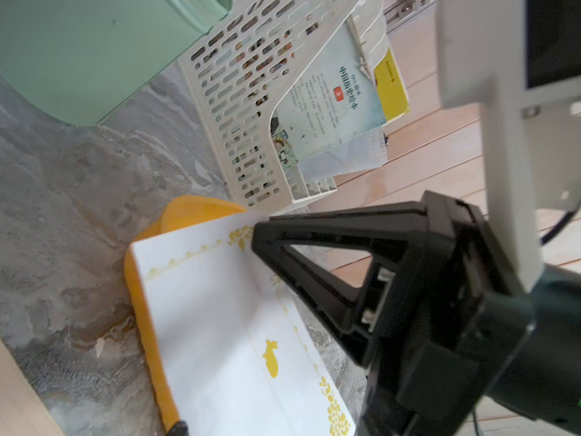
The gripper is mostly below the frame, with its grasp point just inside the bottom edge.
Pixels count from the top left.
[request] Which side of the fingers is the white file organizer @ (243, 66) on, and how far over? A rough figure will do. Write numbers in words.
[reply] left four centimetres
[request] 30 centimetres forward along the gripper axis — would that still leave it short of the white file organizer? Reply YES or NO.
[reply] YES
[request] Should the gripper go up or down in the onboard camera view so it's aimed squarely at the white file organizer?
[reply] up
